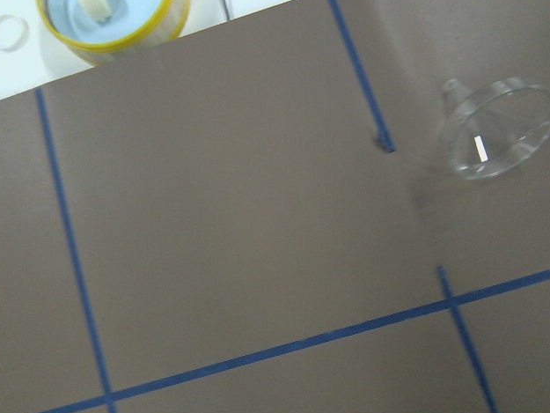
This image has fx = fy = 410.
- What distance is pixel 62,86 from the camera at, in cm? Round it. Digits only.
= 53
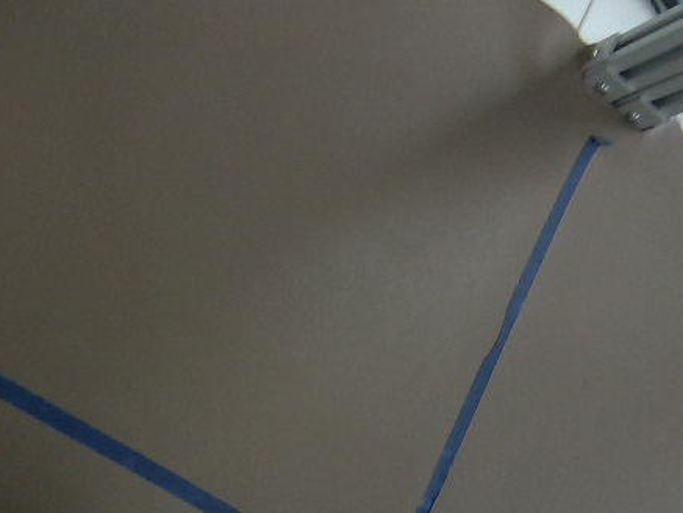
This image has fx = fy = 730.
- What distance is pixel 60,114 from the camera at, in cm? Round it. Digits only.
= 36
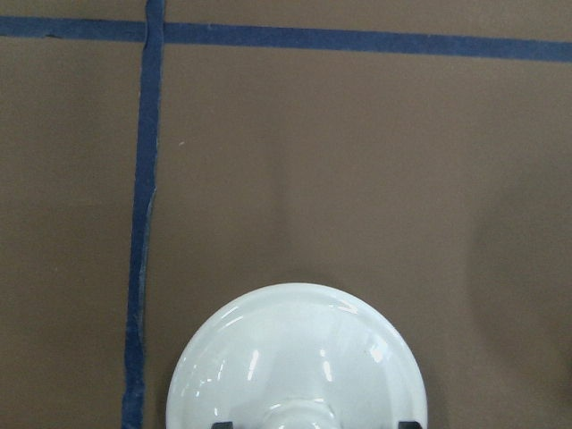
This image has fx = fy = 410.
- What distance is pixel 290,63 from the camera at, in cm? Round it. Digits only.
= 19
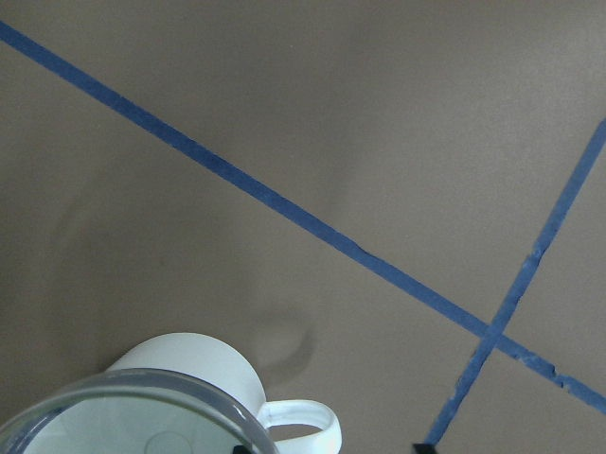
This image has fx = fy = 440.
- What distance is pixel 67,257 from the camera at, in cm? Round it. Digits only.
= 25
